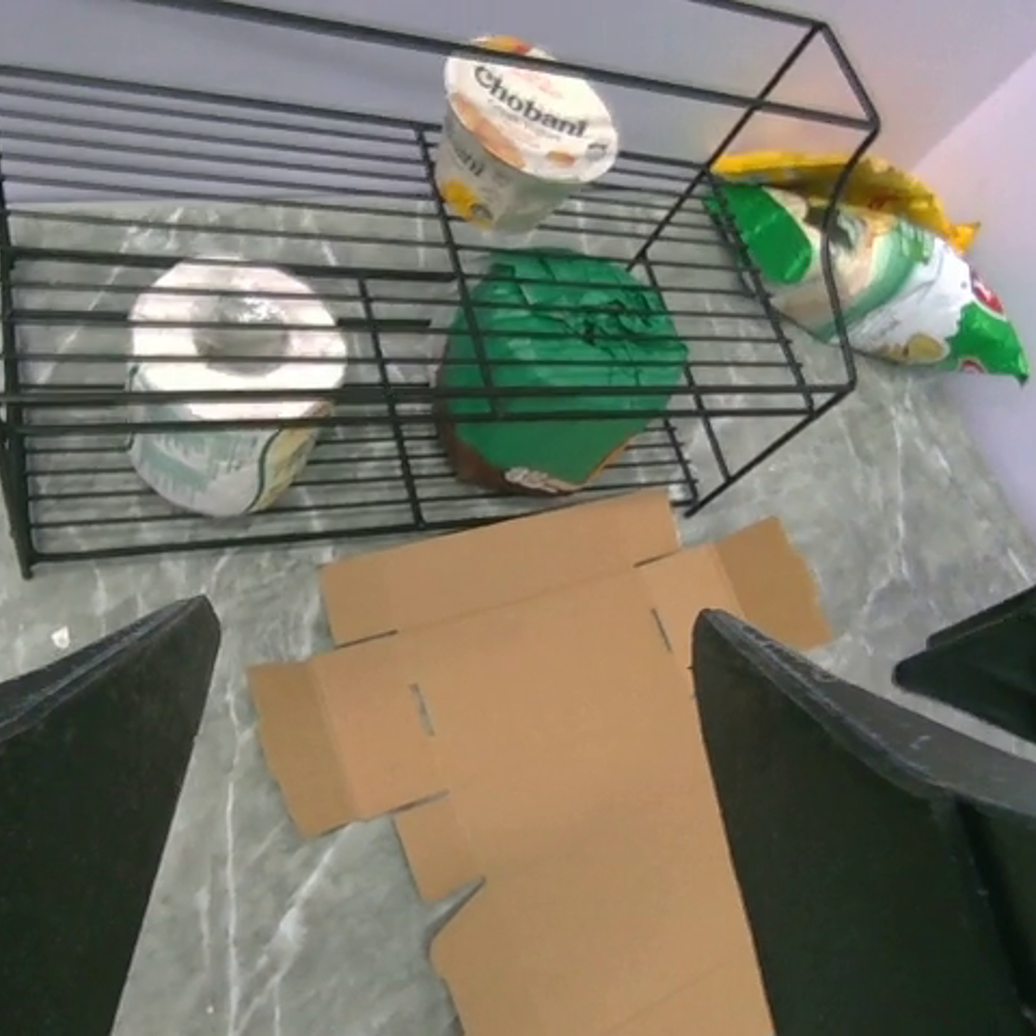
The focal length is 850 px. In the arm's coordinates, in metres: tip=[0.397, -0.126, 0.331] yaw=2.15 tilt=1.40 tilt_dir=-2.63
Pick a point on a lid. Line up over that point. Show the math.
Lid: at (544, 124)
Spot straight below the gripper: (227, 850)
Gap right in the picture ≈ 0.079 m
Gap up in the picture ≈ 0.320 m
Picture right, in the arm's axes = (cos(yaw), sin(yaw)) = (cos(2.15), sin(2.15)) = (-0.547, 0.837)
Picture up, in the arm's axes = (-sin(yaw), cos(yaw)) = (-0.837, -0.547)
Move = gap right × picture right + gap up × picture up = 0.079 × (-0.547, 0.837) + 0.320 × (-0.837, -0.547) = (-0.311, -0.109) m
Target = tip + move = (0.397, -0.126) + (-0.311, -0.109) = (0.086, -0.235) m
Distance to move = √((-0.311)² + (-0.109)²) = 0.330 m
Lined up before moving (within 0.02 m)? 0.330 ≥ 0.02, so no
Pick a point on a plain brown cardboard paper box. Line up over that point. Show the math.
Plain brown cardboard paper box: at (508, 702)
Spot straight below the gripper: (227, 850)
Gap right in the picture ≈ 0.147 m
Gap up in the picture ≈ 0.091 m
Picture right, in the arm's axes = (cos(yaw), sin(yaw)) = (cos(2.15), sin(2.15)) = (-0.547, 0.837)
Picture up, in the arm's axes = (-sin(yaw), cos(yaw)) = (-0.837, -0.547)
Move = gap right × picture right + gap up × picture up = 0.147 × (-0.547, 0.837) + 0.091 × (-0.837, -0.547) = (-0.157, 0.073) m
Target = tip + move = (0.397, -0.126) + (-0.157, 0.073) = (0.240, -0.053) m
Distance to move = √((-0.157)² + 0.073²) = 0.173 m
Lined up before moving (within 0.02 m)? 0.173 ≥ 0.02, so no
